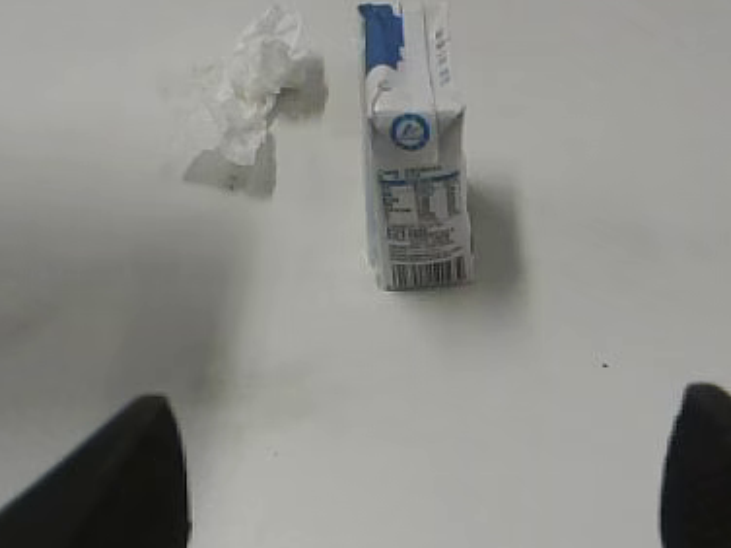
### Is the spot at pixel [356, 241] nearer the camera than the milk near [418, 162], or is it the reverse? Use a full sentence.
Weighing the spot at pixel [356, 241] against the milk near [418, 162] for camera distance, the nearer is the milk near [418, 162].

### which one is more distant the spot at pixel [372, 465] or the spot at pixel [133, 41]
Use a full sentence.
Depth comparison of the spot at pixel [372, 465] and the spot at pixel [133, 41]: the farther is the spot at pixel [133, 41].

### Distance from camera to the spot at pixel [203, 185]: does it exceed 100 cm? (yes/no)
no

